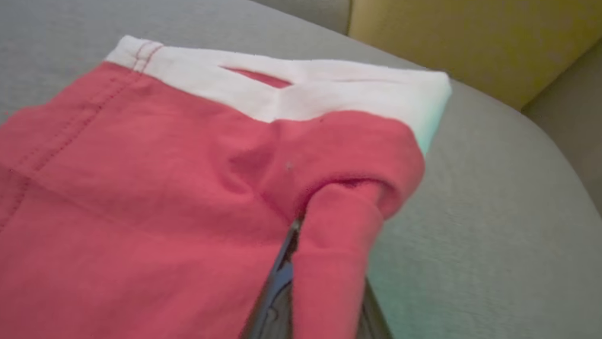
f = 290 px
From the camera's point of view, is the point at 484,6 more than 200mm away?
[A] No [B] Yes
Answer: B
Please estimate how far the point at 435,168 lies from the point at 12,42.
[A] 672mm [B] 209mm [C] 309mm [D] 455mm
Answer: C
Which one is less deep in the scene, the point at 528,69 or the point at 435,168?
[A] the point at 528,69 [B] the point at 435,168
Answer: B
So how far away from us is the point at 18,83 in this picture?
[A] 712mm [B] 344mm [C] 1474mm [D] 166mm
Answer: D
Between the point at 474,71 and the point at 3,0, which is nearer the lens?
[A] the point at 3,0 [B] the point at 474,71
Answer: A
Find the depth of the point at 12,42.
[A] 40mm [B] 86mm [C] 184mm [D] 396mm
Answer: C
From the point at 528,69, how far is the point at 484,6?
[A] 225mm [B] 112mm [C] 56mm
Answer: B
